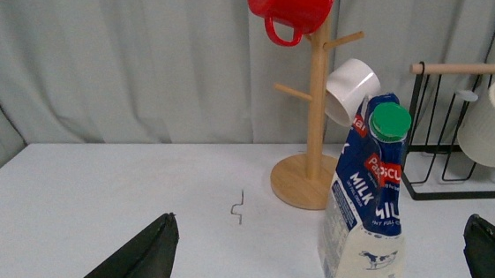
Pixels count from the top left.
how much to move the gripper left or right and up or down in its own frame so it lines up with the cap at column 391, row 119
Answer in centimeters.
Shift 7.6 centimeters to the right and 5.2 centimeters down.
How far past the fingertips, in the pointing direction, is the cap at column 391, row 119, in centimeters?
That'd be 16.9 centimeters.
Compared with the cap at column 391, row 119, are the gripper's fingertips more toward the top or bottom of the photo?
The gripper's fingertips are closer to the bottom edge than the cap at column 391, row 119.
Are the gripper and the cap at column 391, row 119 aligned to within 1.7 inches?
No.
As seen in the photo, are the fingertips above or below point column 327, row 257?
In the photo, the fingertips are above point column 327, row 257.
